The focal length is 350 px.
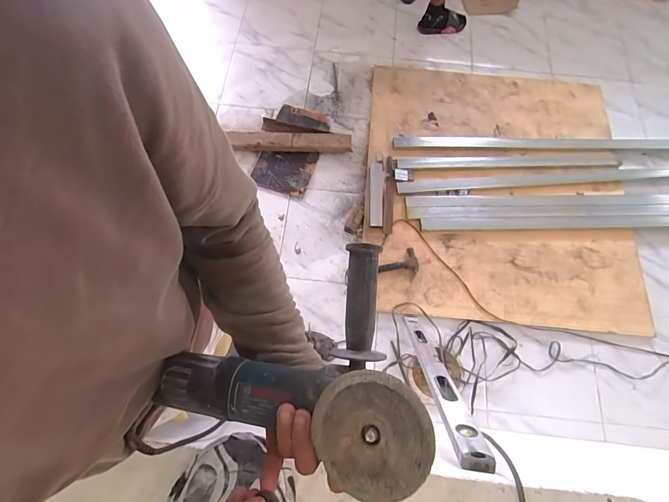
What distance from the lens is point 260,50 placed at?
1.723 meters

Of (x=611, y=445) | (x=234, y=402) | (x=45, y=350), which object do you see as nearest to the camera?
(x=45, y=350)

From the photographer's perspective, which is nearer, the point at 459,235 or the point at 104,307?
the point at 104,307

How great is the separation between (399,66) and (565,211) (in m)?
0.996

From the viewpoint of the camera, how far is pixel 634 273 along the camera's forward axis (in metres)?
1.365

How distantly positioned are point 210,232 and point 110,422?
0.192 metres

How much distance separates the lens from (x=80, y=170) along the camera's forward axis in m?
0.170

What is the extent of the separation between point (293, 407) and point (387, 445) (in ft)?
0.297

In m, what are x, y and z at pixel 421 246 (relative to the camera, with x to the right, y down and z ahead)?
(0.334, -0.018, 1.358)

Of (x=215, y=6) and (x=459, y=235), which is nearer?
(x=459, y=235)

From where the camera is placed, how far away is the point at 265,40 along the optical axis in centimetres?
172.8

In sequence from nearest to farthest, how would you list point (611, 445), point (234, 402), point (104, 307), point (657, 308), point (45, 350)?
point (45, 350)
point (104, 307)
point (234, 402)
point (611, 445)
point (657, 308)

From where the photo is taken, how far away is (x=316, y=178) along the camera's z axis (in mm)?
1440

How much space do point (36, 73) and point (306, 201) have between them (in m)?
1.294

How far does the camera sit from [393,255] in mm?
1333

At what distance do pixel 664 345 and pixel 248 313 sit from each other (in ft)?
5.274

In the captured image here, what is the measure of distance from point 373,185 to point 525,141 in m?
0.709

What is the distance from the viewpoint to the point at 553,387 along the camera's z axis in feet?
3.977

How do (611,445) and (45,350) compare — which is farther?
(611,445)

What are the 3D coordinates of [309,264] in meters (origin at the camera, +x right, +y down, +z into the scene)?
(-0.097, 0.050, 1.330)

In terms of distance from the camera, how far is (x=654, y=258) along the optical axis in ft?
4.539

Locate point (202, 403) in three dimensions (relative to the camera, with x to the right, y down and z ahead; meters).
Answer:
(-0.134, 0.155, 0.359)

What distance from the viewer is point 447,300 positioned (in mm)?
1281
